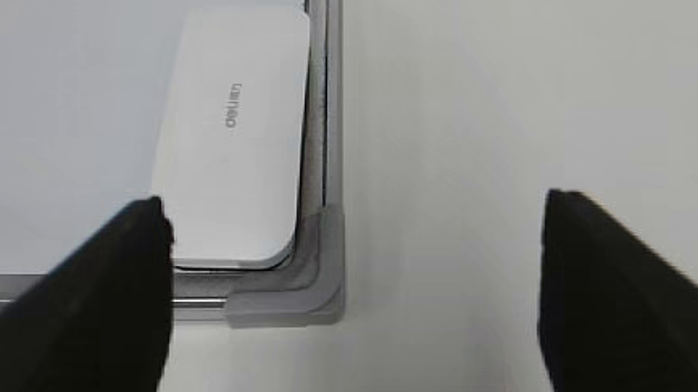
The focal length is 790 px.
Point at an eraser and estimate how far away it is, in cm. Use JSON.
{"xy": [232, 136], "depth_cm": 35.2}
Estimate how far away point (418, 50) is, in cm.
40.6
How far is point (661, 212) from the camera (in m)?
0.35
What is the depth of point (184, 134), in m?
0.35
